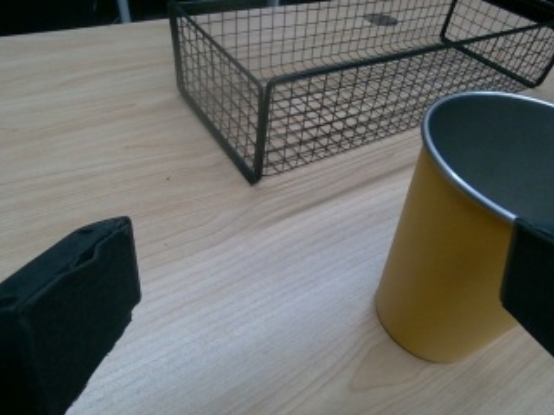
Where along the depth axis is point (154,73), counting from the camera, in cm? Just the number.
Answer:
36.9
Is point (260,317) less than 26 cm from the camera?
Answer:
Yes
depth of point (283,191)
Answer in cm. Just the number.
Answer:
26.9
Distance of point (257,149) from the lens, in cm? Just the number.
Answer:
24.7
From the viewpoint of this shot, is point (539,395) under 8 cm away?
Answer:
No
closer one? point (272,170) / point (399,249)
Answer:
point (399,249)
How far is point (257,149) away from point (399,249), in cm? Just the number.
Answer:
11.9
